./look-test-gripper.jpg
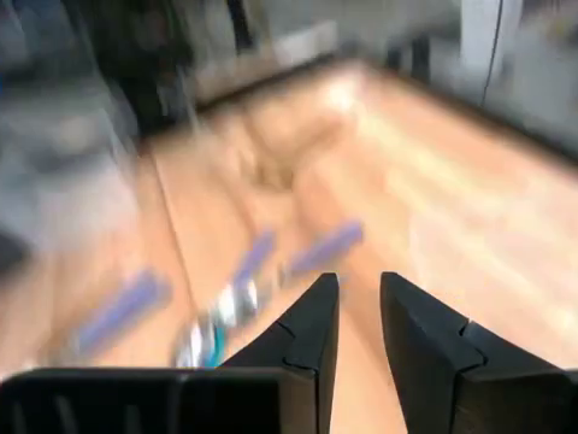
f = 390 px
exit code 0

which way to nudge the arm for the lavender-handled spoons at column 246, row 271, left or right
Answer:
Left
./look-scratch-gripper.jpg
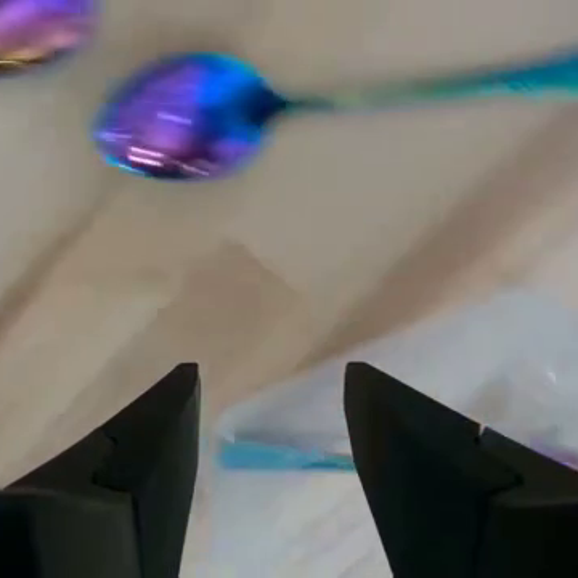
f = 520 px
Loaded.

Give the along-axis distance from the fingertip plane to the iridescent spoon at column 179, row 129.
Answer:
About 3.4 inches
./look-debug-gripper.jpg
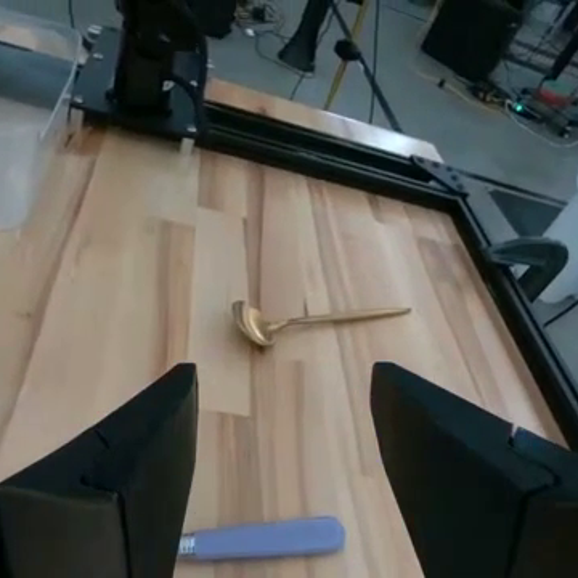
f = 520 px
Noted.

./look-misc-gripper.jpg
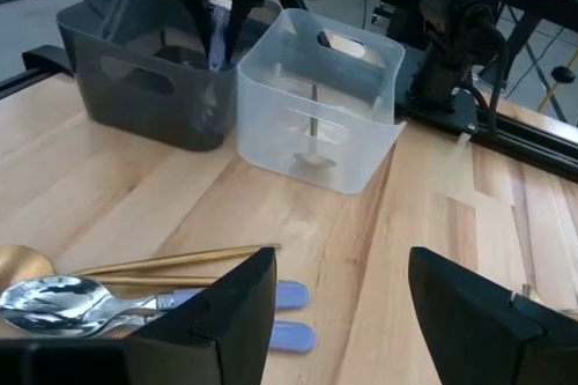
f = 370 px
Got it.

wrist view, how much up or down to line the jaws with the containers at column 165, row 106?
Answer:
0.7 inches up
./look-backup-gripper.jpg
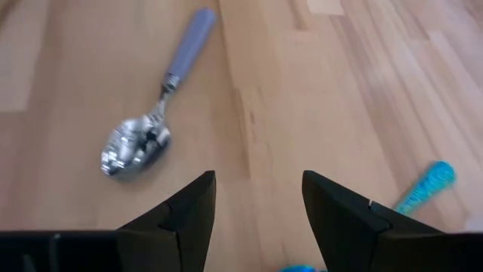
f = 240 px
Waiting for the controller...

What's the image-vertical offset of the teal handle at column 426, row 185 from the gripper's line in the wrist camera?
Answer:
1.7 inches down
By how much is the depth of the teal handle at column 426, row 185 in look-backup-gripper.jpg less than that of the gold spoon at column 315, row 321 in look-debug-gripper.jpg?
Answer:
8.4 inches
